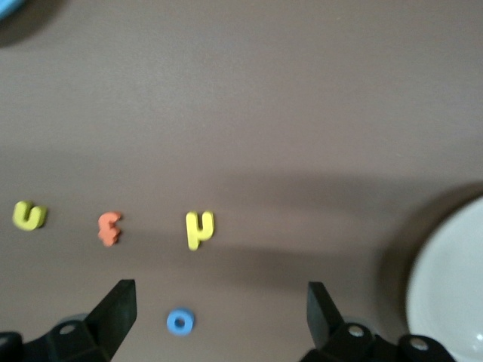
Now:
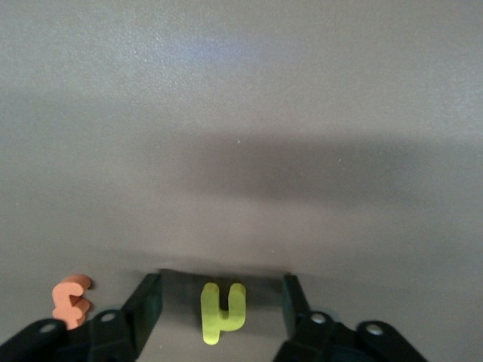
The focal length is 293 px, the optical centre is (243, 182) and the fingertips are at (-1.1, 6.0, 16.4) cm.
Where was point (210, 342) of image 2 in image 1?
[192, 248]
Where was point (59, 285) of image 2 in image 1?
[103, 215]
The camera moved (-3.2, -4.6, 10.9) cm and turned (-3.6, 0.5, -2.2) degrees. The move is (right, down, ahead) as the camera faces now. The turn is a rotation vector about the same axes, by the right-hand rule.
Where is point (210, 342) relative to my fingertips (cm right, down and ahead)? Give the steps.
Match in image 1: (192, 248)
Lens distortion: small
Corrected for the turn = (192, 248) rotated by (3.6, -0.5, 2.2) degrees = (188, 227)
Parallax in y = 227 - 342 = -115 px
Pixels from centre = 227 - 182 = 45 px
Depth = (focal length * move down - pixels from centre * move ahead) / parallax = (293 * (-4.6) - 45 * 10.9) / (-115) = (-1347.8 - 490.5) / (-115) = -1838.3 / (-115) = 16.0 cm
Right of the camera = (x - centre x) * depth / focal length = (210 - 243) * 16.0 / 293 = -1.8 cm
Down from the camera = (y - centre y) * depth / focal length = (342 - 182) * 16.0 / 293 = 8.7 cm
From the fingertips = (right, down, depth) - fingertips = (-1.8, 8.7, 16.0) - (-1.1, 6.0, 16.4) = (-0.7, 2.7, -0.4) cm
If I closed now, would that point be between the fingertips? no
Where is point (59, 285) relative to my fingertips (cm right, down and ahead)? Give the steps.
Match in image 1: (103, 215)
Lens distortion: small
Corrected for the turn = (103, 215) rotated by (3.6, -0.5, 2.2) degrees = (100, 191)
Parallax in y = 191 - 285 = -94 px
Pixels from centre = 191 - 182 = 9 px
Depth = (focal length * move down - pixels from centre * move ahead) / parallax = (293 * (-4.6) - 9 * 10.9) / (-94) = (-1347.8 - 98.1) / (-94) = -1445.9 / (-94) = 15.4 cm
Right of the camera ~ -9.8 cm
Down from the camera ~ 5.5 cm
From the fingertips = (right, down, depth) - fingertips = (-9.8, 5.5, 15.4) - (-1.1, 6.0, 16.4) = (-8.7, -0.5, -1.0) cm
If I closed now, would that point be between the fingertips? no
